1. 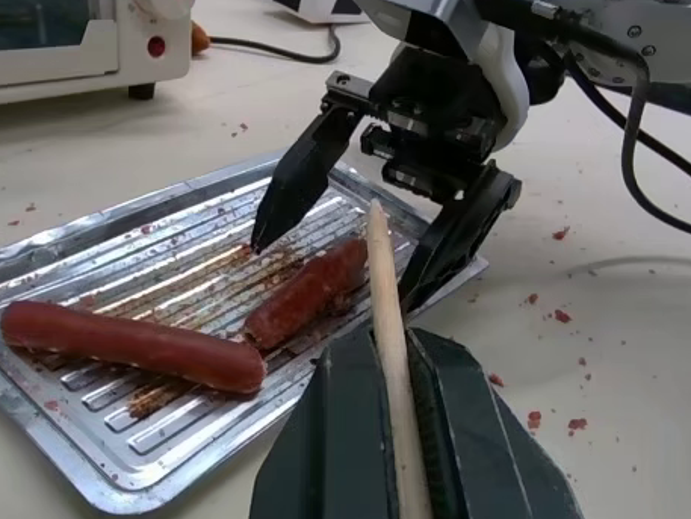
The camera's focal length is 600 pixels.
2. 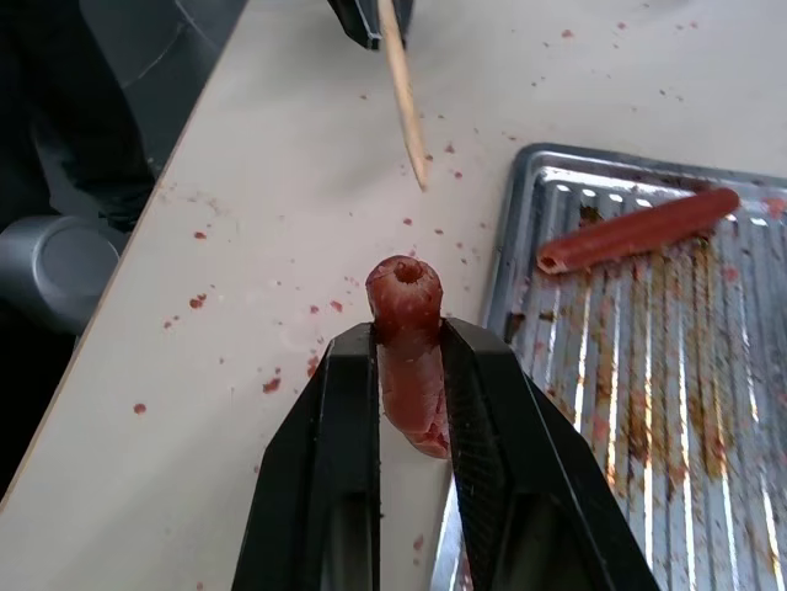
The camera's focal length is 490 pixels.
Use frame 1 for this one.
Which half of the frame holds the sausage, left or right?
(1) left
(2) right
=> (1)
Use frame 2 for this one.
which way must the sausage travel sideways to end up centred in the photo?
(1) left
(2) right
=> (1)
